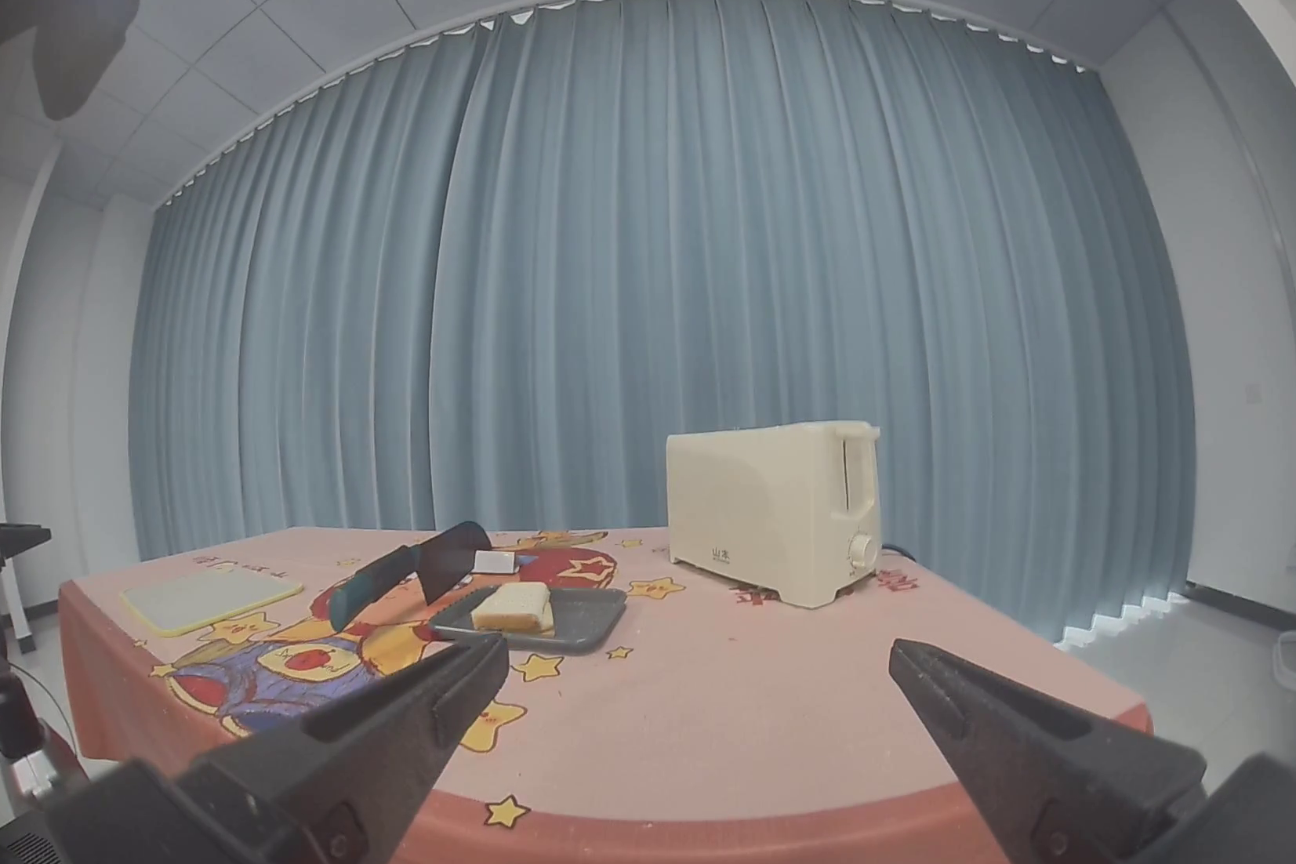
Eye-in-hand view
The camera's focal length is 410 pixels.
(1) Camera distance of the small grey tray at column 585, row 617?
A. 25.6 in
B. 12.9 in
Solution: B. 12.9 in
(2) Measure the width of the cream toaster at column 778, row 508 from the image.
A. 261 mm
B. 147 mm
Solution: B. 147 mm
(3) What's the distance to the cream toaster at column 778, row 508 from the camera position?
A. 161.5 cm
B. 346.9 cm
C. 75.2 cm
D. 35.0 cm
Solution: D. 35.0 cm
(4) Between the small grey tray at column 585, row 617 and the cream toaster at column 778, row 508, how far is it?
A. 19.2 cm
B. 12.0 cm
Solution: A. 19.2 cm
